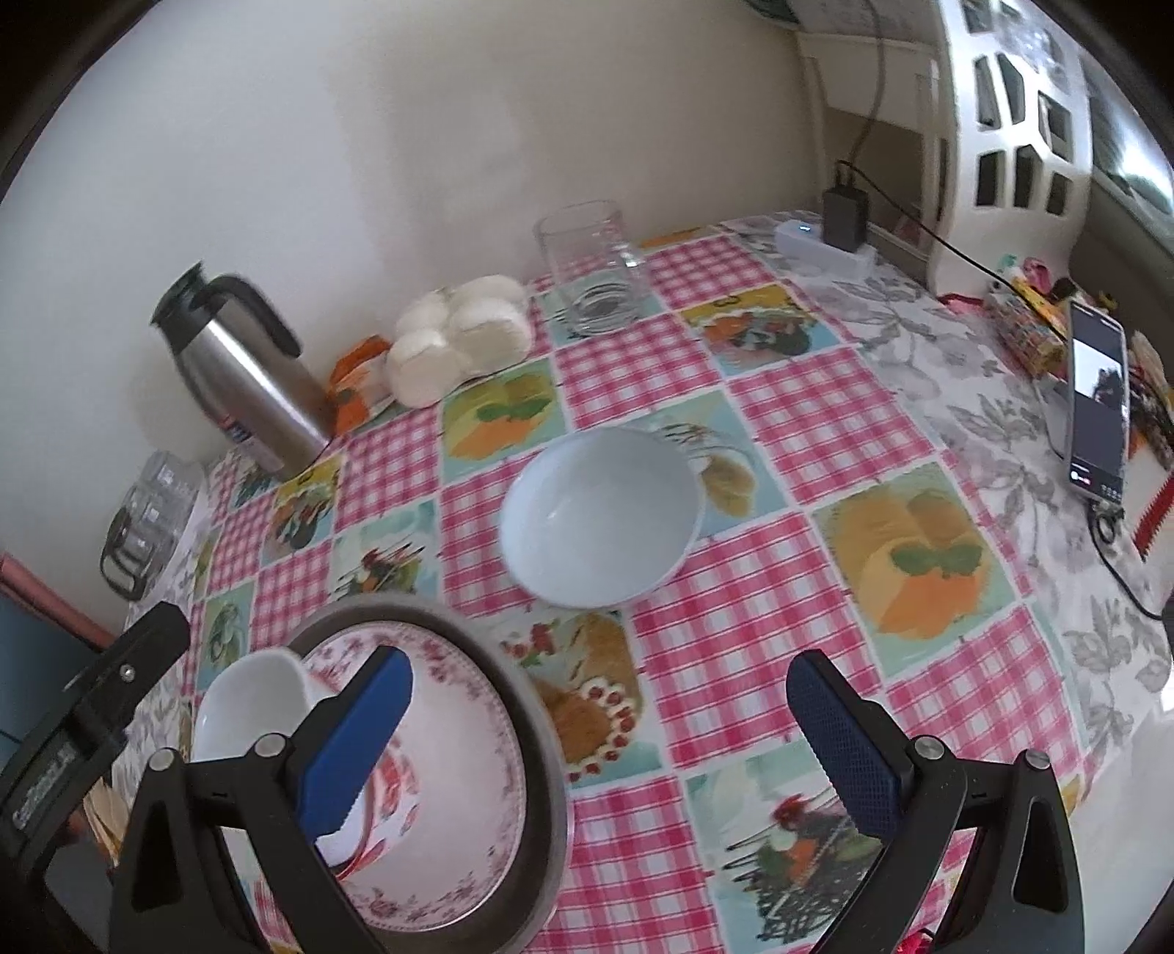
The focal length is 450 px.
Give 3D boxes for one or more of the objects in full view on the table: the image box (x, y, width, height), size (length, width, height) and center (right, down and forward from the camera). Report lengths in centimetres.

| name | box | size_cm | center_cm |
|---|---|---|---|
| white bowl | [499, 428, 205, 180] | [11.2, 10.2, 4.8] | [1.1, 2.9, 26.8] |

